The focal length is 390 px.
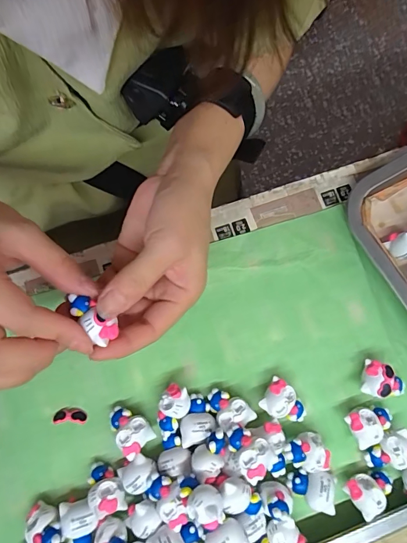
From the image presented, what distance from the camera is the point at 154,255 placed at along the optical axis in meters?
0.215

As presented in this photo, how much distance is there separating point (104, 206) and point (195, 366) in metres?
0.196

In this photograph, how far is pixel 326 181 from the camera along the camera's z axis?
0.330 meters

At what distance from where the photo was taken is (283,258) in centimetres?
31.6

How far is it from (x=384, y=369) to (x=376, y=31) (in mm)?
1427

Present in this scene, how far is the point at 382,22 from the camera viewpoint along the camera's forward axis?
1293 millimetres

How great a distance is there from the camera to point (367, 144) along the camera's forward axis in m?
1.189

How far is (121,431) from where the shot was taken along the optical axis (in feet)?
0.888

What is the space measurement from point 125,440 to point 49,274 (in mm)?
131

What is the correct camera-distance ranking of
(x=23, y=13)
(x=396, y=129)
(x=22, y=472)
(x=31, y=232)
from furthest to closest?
(x=396, y=129)
(x=22, y=472)
(x=31, y=232)
(x=23, y=13)

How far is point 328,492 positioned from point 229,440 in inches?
2.99

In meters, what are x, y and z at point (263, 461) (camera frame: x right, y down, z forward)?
(0.039, 0.123, 0.251)

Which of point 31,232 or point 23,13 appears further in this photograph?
point 31,232

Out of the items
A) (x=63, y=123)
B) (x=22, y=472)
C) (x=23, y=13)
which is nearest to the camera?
(x=23, y=13)

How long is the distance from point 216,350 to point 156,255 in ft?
0.384

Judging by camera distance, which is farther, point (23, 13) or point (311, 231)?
point (311, 231)

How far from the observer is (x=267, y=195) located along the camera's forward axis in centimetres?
32.4

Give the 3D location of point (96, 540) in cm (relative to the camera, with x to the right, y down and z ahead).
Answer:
(-7.1, 17.8, 26.0)

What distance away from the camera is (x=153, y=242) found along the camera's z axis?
217mm

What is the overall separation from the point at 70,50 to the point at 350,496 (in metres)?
0.331

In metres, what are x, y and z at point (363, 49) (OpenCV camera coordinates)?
(0.541, -0.751, 1.285)

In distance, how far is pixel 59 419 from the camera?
28.2 centimetres

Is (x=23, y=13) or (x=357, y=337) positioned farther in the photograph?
(x=357, y=337)
